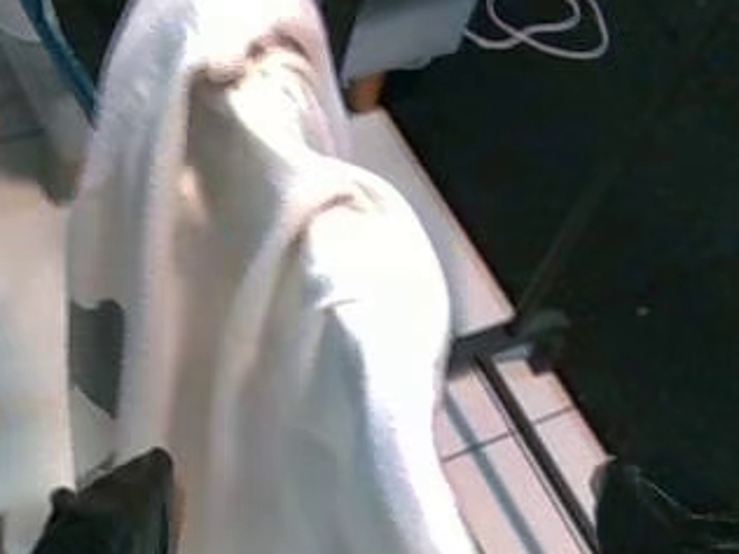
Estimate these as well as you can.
Depth reading at the surface at (83,529), in cm?
8.0 cm
How far back from the lens is the surface at (611,403), in cm?
105.4 cm
From where this photo was taken, how far away is the surface at (492,258), in cm?
114.1 cm
